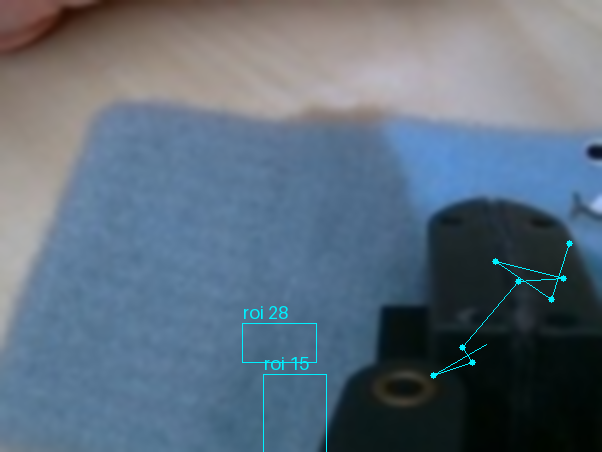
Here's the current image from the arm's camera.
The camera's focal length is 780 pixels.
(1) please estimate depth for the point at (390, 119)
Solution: 12.8 centimetres
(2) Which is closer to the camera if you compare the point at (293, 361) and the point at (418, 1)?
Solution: the point at (293, 361)
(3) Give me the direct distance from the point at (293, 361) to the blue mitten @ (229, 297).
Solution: 1.2 centimetres
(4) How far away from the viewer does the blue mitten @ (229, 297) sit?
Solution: 10.0 centimetres
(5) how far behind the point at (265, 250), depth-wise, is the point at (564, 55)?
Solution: 2.9 centimetres
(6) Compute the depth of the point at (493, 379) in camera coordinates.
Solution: 7.3 centimetres
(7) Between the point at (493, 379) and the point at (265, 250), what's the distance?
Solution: 4.0 centimetres
